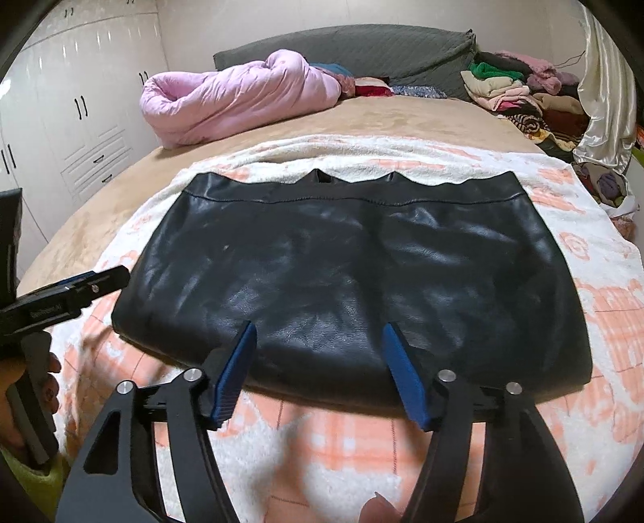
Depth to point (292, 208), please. 25.0 centimeters
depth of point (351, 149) 45.0 centimeters
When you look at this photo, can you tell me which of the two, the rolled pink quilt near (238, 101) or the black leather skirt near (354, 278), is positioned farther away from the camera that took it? The rolled pink quilt
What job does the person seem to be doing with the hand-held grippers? They seem to be folding or laying out a piece of clothing on a bed.
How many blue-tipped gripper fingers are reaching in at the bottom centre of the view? Two
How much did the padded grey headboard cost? Can't tell from a photo
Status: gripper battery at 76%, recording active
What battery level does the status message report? 76%
